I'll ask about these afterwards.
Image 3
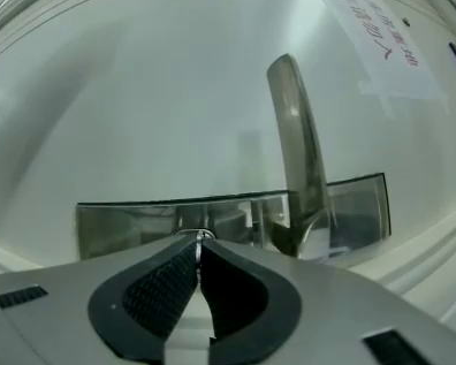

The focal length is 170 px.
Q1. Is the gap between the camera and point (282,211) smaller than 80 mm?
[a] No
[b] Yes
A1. [a] No

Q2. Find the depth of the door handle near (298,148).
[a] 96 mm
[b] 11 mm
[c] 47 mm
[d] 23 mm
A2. [a] 96 mm

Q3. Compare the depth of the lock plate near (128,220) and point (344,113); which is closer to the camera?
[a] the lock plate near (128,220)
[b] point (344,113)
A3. [a] the lock plate near (128,220)

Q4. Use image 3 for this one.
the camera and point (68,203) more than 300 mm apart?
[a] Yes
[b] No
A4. [b] No

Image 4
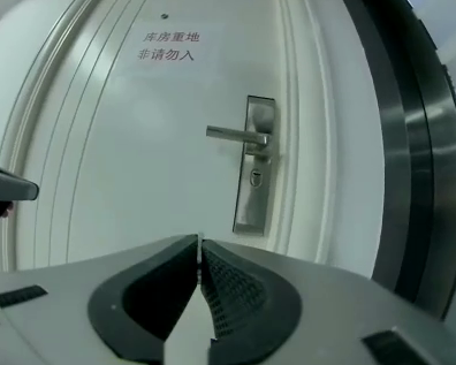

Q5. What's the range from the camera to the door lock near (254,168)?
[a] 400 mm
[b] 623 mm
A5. [a] 400 mm

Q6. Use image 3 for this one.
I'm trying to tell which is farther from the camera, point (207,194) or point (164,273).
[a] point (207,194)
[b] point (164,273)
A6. [a] point (207,194)

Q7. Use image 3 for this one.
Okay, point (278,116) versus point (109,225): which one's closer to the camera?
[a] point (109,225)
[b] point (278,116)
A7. [b] point (278,116)

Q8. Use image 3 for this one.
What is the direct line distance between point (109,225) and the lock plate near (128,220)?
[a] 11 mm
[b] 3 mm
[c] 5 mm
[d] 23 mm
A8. [d] 23 mm

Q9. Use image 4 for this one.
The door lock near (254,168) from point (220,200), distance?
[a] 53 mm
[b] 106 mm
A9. [b] 106 mm

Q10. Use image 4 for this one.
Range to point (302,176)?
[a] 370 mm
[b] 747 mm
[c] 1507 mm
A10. [a] 370 mm

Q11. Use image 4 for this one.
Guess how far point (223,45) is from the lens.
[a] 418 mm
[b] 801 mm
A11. [a] 418 mm

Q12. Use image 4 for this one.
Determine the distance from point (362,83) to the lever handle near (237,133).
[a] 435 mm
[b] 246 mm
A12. [a] 435 mm

